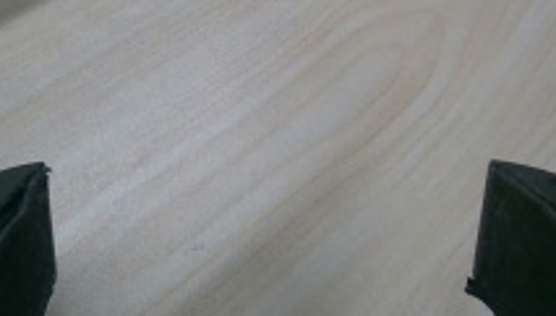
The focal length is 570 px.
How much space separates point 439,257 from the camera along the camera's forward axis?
13.9cm

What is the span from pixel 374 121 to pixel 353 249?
0.04m

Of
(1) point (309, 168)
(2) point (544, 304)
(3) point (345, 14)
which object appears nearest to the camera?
(2) point (544, 304)

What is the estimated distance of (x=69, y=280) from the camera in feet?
0.36

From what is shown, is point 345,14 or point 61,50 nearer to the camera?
point 61,50

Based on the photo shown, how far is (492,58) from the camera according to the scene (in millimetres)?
178

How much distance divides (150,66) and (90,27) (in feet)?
0.06

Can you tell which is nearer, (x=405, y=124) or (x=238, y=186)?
(x=238, y=186)

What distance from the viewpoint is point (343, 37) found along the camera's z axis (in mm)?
163

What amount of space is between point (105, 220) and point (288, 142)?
4.9 cm

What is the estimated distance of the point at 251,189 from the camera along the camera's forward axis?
13.2 cm

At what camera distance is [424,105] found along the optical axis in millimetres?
161

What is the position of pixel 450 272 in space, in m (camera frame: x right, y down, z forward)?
(0.040, 0.027, 0.138)

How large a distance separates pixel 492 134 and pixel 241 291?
0.285 ft

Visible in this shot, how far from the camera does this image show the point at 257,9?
158mm

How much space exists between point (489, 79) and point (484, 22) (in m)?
0.02

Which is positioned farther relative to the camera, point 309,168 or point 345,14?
point 345,14

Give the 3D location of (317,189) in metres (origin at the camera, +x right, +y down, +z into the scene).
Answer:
(0.009, 0.007, 0.137)

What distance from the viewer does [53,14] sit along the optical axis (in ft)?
0.45

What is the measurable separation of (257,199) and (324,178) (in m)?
0.02

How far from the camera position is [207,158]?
5.19 inches

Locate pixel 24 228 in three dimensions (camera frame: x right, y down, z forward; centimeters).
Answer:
(-3.6, 1.0, 7.7)

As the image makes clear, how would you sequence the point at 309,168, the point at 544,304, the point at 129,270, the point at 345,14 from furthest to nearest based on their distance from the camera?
the point at 345,14
the point at 309,168
the point at 129,270
the point at 544,304
